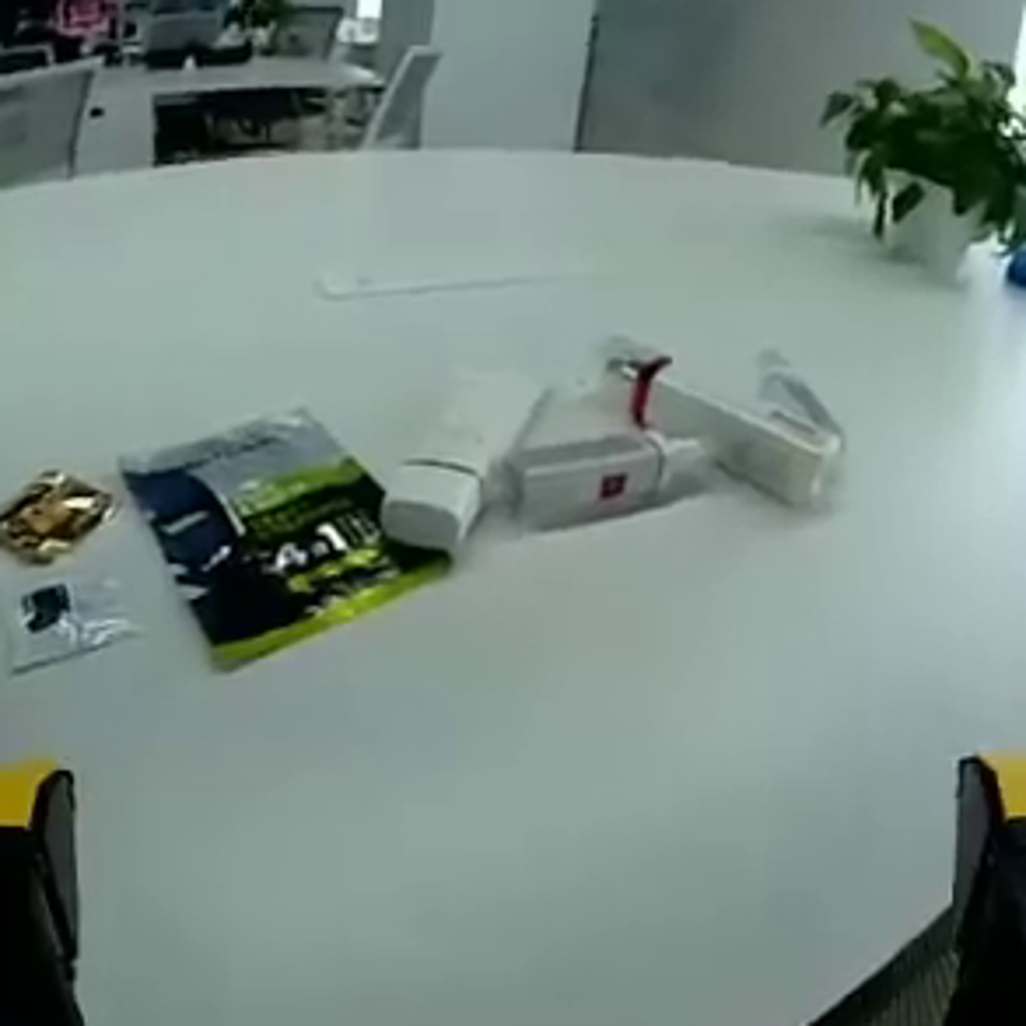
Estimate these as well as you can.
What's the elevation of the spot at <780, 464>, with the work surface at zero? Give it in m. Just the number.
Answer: 0.023
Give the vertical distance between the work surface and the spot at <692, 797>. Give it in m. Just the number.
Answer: 0.000
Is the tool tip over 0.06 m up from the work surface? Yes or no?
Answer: Yes
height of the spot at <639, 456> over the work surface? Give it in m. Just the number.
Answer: 0.028
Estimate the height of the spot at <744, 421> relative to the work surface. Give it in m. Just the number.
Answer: 0.037
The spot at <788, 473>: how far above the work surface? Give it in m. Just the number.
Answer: 0.020
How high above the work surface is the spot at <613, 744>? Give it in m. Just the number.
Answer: 0.000
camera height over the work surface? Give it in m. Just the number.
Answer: 0.236
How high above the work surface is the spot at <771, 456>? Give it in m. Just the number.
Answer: 0.026
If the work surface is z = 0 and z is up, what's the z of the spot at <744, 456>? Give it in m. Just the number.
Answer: 0.019
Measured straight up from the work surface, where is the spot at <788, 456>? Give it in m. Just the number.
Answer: 0.030
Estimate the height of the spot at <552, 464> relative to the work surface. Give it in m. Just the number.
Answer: 0.026
